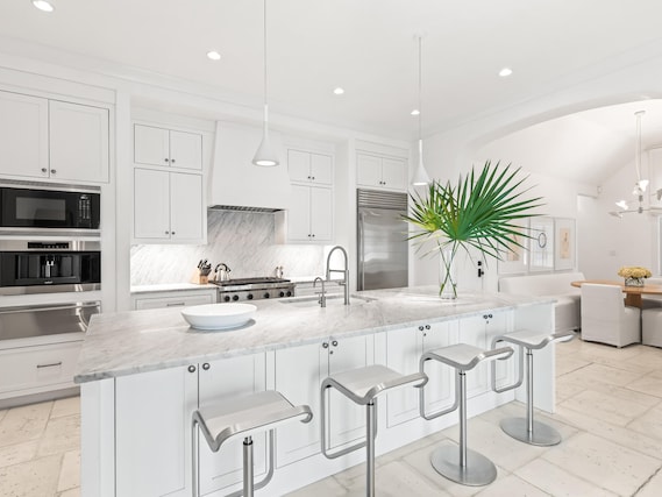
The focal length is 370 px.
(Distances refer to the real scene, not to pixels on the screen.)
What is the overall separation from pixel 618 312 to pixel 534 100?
9.26 ft

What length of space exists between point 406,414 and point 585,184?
7.43 m

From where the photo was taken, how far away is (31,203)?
2969 millimetres

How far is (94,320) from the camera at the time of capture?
206 centimetres

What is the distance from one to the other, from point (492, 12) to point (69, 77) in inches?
131

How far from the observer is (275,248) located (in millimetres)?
4964

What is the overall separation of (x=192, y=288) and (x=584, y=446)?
3.45m

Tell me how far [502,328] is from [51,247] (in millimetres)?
3713

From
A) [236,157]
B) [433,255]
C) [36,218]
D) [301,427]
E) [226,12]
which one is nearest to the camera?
[301,427]

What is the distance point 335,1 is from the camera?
2432 mm

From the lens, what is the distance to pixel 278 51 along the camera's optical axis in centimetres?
303

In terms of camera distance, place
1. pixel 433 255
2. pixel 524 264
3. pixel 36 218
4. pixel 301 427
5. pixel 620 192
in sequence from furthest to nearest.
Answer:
pixel 620 192
pixel 524 264
pixel 433 255
pixel 36 218
pixel 301 427

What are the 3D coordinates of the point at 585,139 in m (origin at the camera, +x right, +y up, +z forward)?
(4.23, 1.82, 6.24)

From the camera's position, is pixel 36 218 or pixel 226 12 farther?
pixel 36 218

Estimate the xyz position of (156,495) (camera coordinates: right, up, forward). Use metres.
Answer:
(-0.76, -1.07, 1.61)

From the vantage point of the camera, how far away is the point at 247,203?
14.0 feet

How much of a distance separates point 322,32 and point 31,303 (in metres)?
3.13

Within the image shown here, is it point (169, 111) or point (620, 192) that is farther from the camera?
point (620, 192)

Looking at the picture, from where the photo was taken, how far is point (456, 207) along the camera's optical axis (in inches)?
103

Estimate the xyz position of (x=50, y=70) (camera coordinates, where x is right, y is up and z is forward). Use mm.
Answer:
(-2282, 1447, 3006)

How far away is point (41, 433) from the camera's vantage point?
257cm

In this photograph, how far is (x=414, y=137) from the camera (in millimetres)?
5268

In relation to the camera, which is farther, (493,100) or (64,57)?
(493,100)
